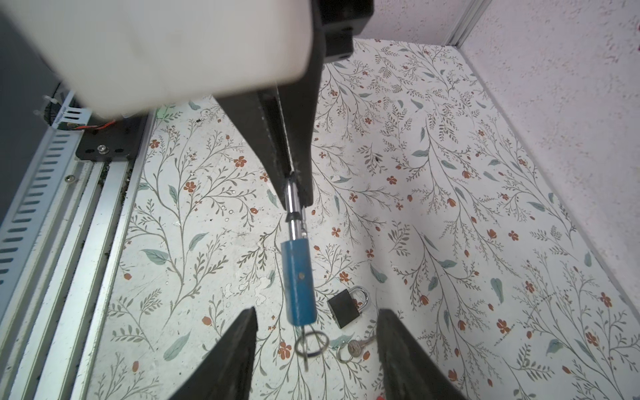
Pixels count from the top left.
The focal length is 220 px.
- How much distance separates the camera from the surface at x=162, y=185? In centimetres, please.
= 31.2
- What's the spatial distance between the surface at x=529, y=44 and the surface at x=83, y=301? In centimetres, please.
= 87.1
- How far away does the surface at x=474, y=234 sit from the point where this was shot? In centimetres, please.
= 35.6
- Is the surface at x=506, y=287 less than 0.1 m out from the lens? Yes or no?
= no
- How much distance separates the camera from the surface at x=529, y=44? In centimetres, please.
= 49.5
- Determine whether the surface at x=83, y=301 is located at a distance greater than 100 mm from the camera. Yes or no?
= yes
